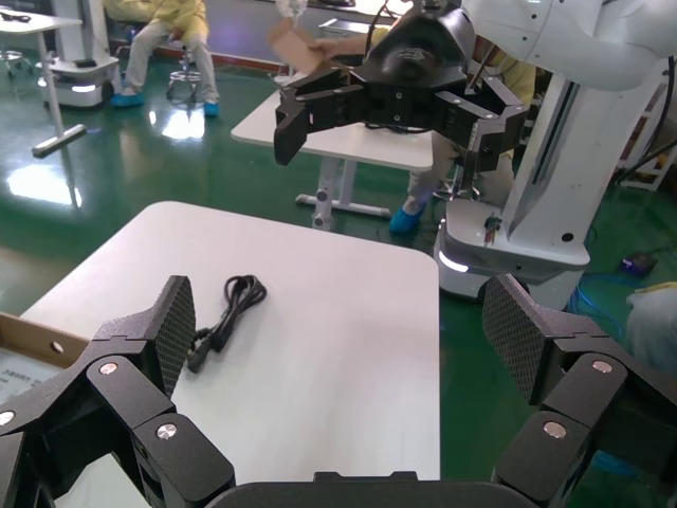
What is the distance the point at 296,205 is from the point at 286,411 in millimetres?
2057

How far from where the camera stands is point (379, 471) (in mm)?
506

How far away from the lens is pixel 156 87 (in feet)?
13.17

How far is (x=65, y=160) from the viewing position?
8.625 ft

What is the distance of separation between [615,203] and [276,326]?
128.66 inches

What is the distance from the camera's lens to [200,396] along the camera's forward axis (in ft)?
1.84

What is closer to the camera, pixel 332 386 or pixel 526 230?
pixel 332 386

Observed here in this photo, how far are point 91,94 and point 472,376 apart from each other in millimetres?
3255

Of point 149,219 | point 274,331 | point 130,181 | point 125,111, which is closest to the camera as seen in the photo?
point 274,331

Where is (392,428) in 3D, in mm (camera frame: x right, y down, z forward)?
(65, 210, 558)

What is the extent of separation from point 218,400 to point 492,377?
140.7cm

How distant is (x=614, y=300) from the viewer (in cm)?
228.7

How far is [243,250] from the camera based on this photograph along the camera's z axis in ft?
2.74

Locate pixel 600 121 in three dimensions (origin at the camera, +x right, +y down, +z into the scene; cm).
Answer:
(87.7, -44.7, 161.0)

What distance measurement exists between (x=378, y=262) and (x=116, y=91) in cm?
362.2

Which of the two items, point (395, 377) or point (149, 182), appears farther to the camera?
point (149, 182)

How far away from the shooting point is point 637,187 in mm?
3534

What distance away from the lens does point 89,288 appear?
701mm

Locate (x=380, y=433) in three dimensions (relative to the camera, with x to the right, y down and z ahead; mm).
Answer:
(49, 214, 549)

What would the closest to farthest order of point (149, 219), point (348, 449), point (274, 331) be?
1. point (348, 449)
2. point (274, 331)
3. point (149, 219)

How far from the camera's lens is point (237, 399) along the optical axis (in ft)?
1.85

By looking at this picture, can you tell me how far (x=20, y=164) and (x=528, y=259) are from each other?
2.71 m

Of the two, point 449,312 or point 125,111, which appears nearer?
point 449,312
